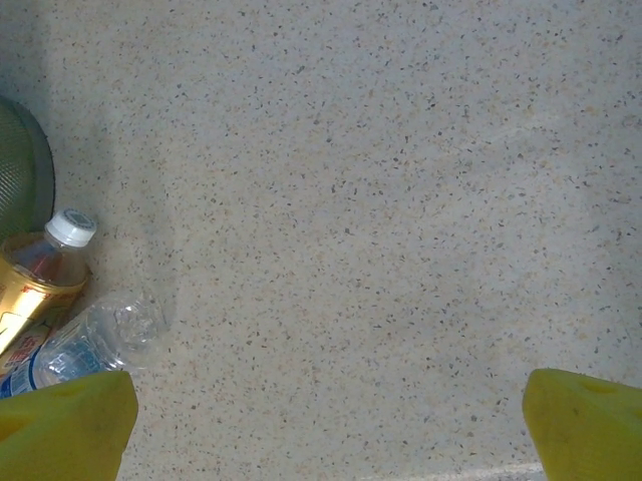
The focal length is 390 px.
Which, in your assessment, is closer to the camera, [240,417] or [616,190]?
[616,190]

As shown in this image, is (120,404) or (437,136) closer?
(120,404)

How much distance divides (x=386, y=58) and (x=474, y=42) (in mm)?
58

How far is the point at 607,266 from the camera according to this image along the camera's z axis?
0.226 metres

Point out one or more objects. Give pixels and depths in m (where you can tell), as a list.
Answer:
- clear bottle (98, 343)
- gold bottle (38, 276): 0.291 m

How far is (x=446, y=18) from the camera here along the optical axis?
26.3 centimetres

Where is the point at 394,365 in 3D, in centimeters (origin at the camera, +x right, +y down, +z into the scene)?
(4.8, 8.0, 25.8)

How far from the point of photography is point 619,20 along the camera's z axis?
23.2 centimetres

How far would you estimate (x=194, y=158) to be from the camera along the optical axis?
0.317m

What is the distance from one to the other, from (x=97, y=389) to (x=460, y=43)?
0.280 m

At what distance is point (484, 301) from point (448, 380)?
55mm

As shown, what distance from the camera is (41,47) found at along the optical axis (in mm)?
380

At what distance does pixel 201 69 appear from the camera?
0.321 m

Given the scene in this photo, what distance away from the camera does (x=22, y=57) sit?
0.387 metres

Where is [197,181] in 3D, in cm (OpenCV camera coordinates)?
(-10.1, -5.0, 31.5)

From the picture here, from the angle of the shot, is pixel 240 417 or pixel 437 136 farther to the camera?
pixel 240 417

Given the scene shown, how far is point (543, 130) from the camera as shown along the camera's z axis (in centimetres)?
24.1

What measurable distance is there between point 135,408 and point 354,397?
19.3 centimetres
